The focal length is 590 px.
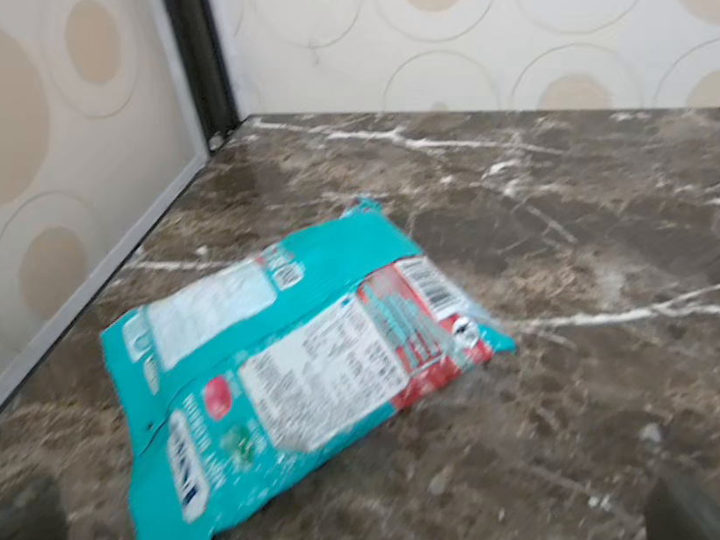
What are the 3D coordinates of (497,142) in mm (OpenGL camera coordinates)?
(99, 87, -421)

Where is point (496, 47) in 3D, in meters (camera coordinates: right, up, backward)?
(0.113, 0.174, -0.471)

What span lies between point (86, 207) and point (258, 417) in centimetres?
26.5

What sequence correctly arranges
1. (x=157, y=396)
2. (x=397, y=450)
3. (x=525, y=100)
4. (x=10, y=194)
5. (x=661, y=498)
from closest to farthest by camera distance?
(x=661, y=498)
(x=397, y=450)
(x=157, y=396)
(x=10, y=194)
(x=525, y=100)

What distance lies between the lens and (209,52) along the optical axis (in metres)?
0.504

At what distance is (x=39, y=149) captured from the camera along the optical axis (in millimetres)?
386

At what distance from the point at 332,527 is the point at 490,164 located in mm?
248

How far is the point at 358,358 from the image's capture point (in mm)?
258

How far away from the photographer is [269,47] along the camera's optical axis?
51.9 centimetres

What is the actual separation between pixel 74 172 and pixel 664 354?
38.2cm

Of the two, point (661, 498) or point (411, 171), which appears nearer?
point (661, 498)

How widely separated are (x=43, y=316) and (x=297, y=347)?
0.755 ft

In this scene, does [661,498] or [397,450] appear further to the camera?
[397,450]

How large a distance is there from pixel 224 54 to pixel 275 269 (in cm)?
30.9

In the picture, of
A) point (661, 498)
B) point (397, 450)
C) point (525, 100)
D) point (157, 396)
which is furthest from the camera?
point (525, 100)

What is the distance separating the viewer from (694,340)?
0.892ft

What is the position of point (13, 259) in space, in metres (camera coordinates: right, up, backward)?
(-0.220, 0.008, -0.378)

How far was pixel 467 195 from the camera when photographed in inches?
14.83

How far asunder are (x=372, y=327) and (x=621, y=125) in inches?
10.48

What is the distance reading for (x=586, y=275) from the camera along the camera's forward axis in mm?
311

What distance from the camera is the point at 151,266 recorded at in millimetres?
369

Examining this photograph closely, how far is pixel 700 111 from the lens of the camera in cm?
41.5

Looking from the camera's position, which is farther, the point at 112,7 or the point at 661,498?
the point at 112,7
